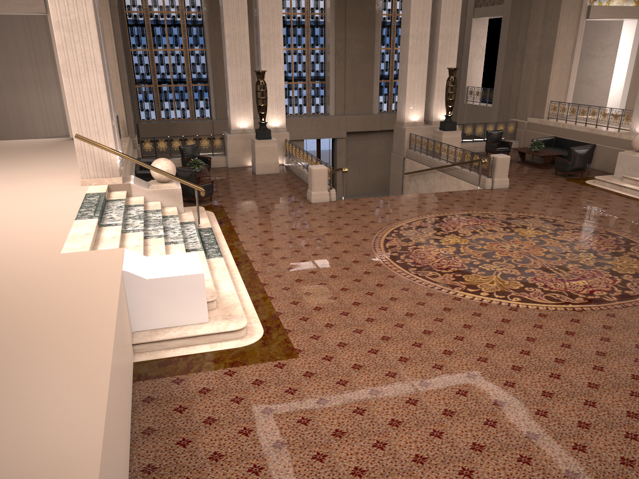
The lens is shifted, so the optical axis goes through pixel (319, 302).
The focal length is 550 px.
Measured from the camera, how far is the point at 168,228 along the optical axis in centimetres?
962

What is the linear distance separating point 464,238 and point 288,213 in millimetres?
3906

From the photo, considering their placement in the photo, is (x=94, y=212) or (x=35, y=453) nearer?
(x=35, y=453)

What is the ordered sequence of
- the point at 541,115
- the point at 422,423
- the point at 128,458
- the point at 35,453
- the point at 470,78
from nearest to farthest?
the point at 35,453, the point at 128,458, the point at 422,423, the point at 541,115, the point at 470,78

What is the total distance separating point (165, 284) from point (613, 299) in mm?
6202

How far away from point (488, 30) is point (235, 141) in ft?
50.9

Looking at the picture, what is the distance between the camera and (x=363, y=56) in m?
23.6

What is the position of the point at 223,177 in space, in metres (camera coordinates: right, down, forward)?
(-2.74, -3.58, 15.74)

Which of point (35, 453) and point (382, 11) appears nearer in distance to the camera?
point (35, 453)

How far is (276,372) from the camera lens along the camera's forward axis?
6128 millimetres

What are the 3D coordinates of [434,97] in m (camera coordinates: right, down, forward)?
(3.82, -6.84, 18.35)

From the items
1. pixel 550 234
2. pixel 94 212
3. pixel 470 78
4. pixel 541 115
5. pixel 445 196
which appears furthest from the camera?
pixel 470 78

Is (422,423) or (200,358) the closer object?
(422,423)

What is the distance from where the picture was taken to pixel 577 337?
6.82 m

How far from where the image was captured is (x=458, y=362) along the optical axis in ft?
20.6

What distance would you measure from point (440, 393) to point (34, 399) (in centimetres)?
376

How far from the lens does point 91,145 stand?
10173mm

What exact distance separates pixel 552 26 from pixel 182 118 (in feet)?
47.5

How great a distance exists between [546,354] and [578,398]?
89cm

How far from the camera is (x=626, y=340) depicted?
673 centimetres

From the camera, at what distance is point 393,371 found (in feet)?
20.1

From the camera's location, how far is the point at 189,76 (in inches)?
892

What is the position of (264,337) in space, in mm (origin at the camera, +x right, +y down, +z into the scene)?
(-691, 432, 6882)
